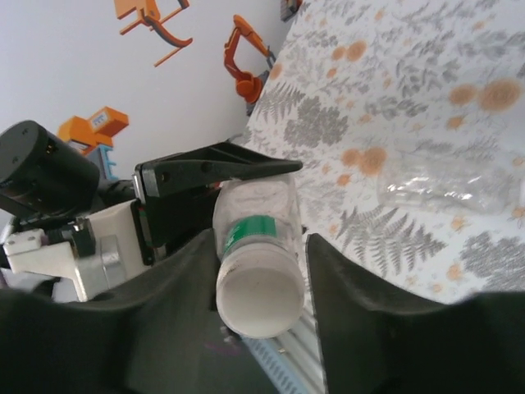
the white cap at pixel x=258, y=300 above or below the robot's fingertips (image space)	below
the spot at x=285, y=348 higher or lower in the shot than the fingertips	lower
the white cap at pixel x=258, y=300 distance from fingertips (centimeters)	3
